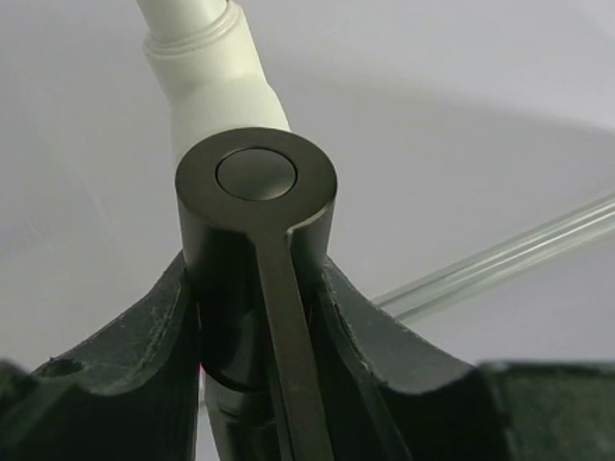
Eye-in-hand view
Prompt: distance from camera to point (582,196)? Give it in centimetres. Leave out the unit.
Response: 64.9

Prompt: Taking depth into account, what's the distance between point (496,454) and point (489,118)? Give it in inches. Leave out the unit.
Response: 22.8

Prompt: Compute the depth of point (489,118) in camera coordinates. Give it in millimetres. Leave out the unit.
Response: 573

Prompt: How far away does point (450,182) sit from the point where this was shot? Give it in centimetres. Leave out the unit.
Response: 59.6

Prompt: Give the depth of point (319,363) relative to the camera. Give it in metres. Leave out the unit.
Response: 0.097

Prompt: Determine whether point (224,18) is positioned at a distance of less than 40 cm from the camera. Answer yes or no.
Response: yes

